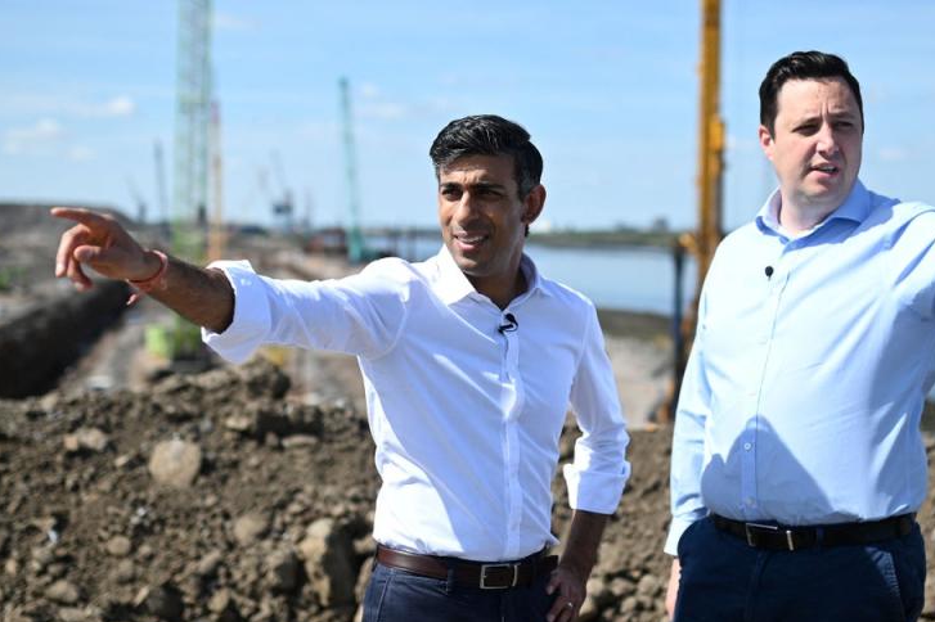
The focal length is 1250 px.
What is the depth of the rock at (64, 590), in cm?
612.5
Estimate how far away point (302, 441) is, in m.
7.492
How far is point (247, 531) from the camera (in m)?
6.578
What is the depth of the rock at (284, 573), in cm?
624.6
